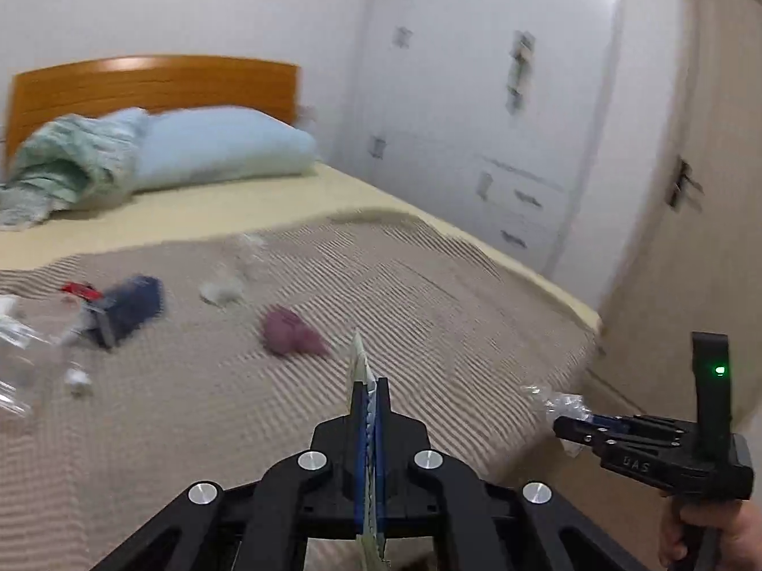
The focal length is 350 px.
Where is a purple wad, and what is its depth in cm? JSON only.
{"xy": [290, 334], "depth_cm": 51.1}
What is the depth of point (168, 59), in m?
1.26
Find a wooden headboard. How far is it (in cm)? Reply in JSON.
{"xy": [144, 83], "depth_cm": 124.4}
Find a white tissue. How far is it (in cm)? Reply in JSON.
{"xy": [221, 291], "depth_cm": 61.0}
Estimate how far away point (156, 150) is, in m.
1.01
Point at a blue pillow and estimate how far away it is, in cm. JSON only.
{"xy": [224, 151], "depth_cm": 118.7}
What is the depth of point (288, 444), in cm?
37.0
